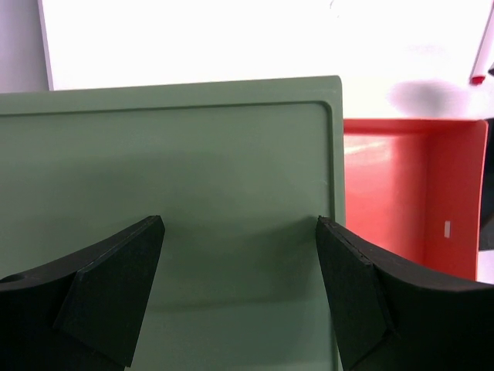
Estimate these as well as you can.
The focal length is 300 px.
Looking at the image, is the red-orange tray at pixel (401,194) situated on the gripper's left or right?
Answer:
Right.
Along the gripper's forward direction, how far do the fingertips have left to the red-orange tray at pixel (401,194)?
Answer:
About 4 inches.
